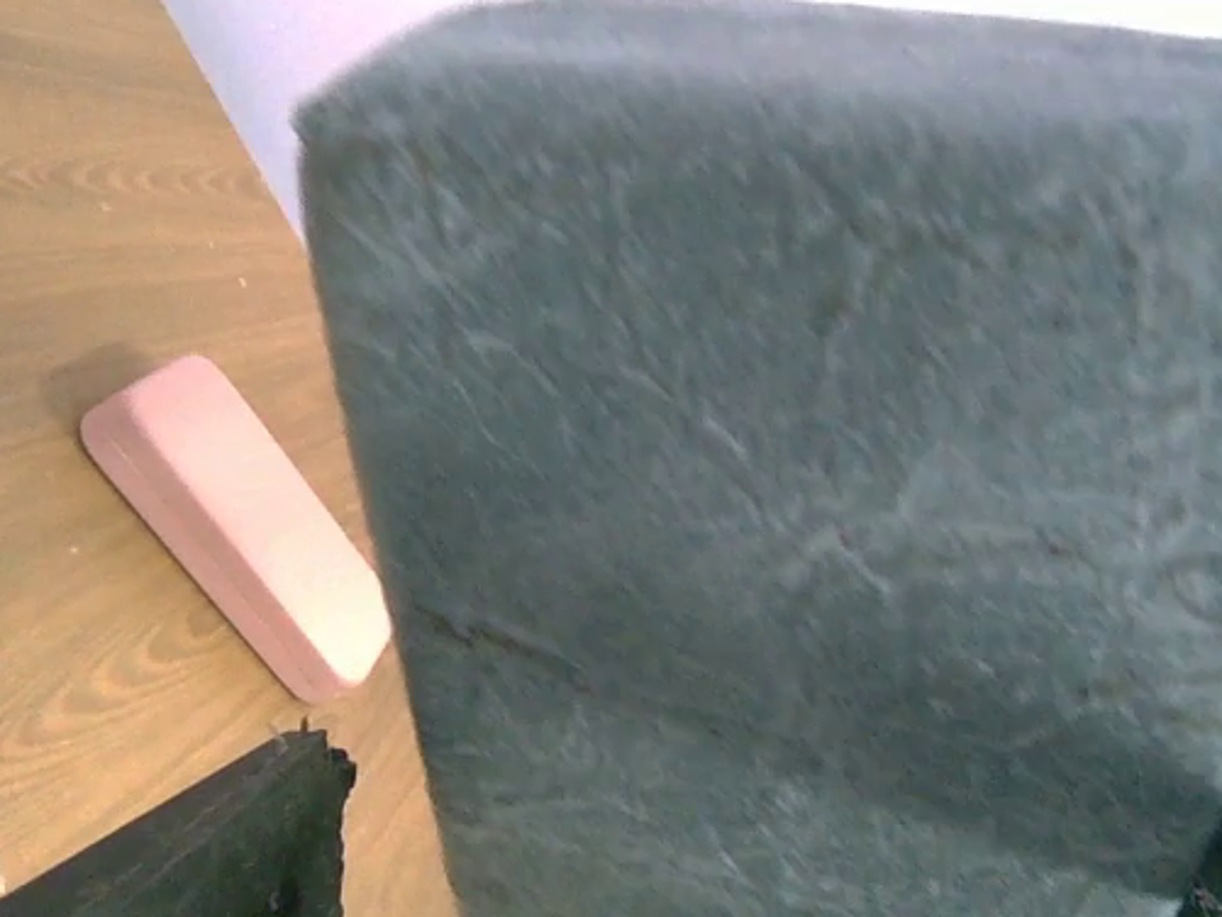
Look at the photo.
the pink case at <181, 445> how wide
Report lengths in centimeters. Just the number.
6.9
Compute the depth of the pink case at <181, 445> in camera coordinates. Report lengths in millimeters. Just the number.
395
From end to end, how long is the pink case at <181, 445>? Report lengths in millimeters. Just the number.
161
